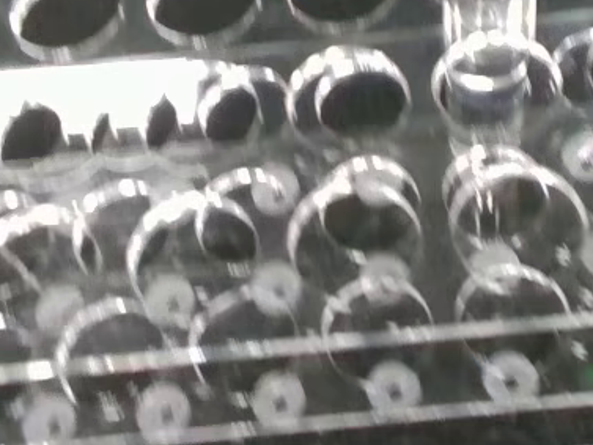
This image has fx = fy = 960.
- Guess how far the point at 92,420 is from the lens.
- about 8.0in
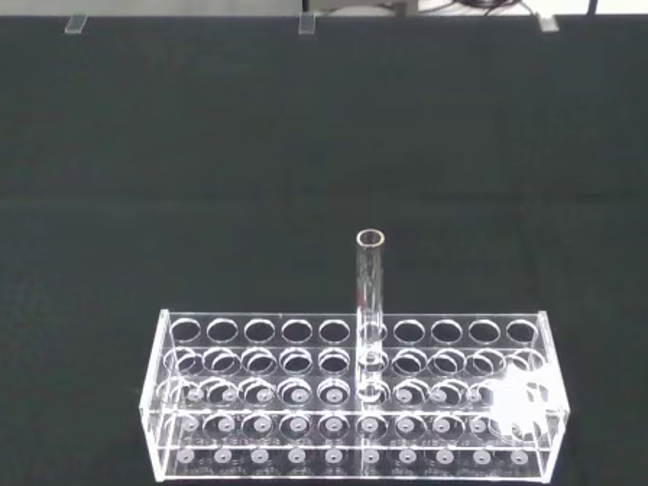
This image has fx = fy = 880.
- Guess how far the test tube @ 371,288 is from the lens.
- about 20.6in
